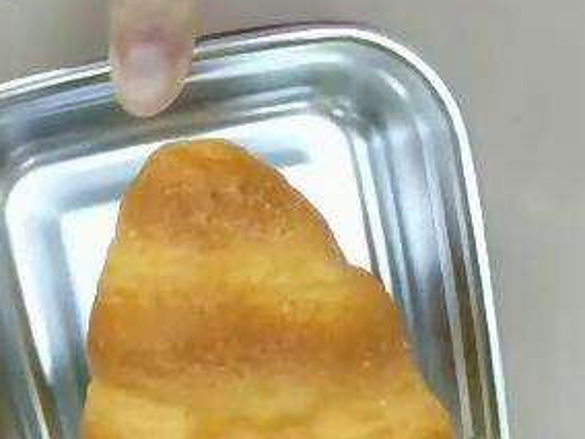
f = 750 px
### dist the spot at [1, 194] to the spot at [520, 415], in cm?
16.7

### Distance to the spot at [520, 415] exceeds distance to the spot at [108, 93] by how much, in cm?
6.4

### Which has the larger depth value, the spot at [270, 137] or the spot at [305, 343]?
spot at [270, 137]

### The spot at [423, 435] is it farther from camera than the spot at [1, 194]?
no

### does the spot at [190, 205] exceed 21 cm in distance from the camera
no

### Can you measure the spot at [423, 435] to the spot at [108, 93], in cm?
9.8

